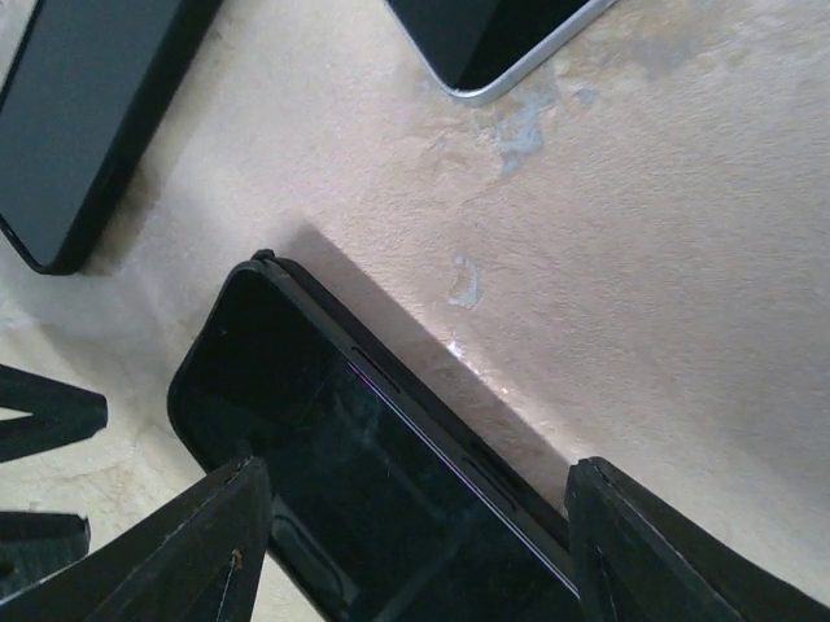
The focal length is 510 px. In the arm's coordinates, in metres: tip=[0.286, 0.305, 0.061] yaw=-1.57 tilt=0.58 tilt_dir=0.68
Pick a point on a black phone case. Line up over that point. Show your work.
Black phone case: pixel (105, 191)
Going straight down, the gripper lands at: (488, 424)
Gap right in the image ≈ -0.149 m
Gap up in the image ≈ 0.076 m
Image right, in the arm's axes = (cos(yaw), sin(yaw)) = (cos(-1.57), sin(-1.57)) = (0.001, -1.000)
Image up, in the arm's axes = (-sin(yaw), cos(yaw)) = (1.000, 0.001)
Move = gap right × image right + gap up × image up = -0.149 × (0.001, -1.000) + 0.076 × (1.000, 0.001) = (0.076, 0.149) m
Goal = tip + move = (0.286, 0.305) + (0.076, 0.149) = (0.362, 0.454) m
Distance to move = √(0.076² + 0.149²) = 0.167 m
Lined up already (within 0.02 m)? 0.167 ≥ 0.02, so no
